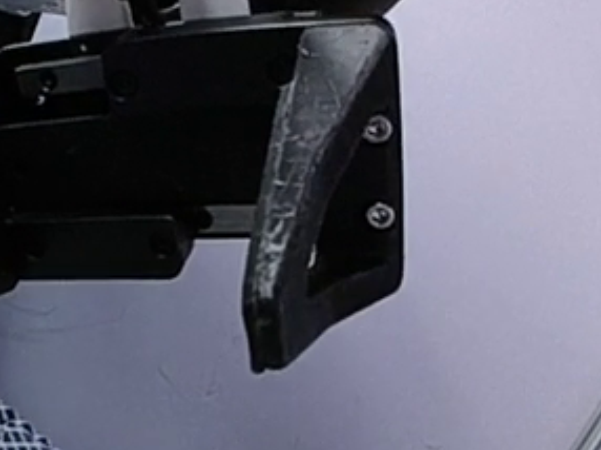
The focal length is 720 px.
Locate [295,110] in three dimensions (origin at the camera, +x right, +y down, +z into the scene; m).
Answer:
(-0.001, -0.021, 0.133)

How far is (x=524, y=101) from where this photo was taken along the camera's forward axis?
2.478 feet

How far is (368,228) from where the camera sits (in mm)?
161

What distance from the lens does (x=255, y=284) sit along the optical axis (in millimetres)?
105

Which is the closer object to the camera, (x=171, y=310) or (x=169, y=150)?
(x=169, y=150)

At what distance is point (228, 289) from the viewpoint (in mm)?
741

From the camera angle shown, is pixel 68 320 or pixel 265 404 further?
pixel 265 404

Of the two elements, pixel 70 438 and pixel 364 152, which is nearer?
pixel 364 152

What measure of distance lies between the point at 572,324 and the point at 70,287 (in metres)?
0.58

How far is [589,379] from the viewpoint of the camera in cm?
83.1

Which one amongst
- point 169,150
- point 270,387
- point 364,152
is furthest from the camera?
point 270,387

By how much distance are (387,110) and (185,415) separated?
0.66 meters

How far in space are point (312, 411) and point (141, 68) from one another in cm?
66.1

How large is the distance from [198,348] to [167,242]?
57.5cm

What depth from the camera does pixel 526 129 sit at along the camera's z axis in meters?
0.76

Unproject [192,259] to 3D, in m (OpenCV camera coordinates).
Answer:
(-0.111, 0.035, 0.729)

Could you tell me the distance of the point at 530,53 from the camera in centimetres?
74.7

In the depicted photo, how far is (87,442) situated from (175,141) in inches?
25.81

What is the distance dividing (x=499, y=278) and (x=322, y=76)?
688mm

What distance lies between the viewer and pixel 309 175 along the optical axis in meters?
0.12

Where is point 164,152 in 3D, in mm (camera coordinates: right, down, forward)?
(-35, -19, 183)

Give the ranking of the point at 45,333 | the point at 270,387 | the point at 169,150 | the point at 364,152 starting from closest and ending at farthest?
the point at 364,152 → the point at 169,150 → the point at 45,333 → the point at 270,387

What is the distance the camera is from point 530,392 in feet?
2.69
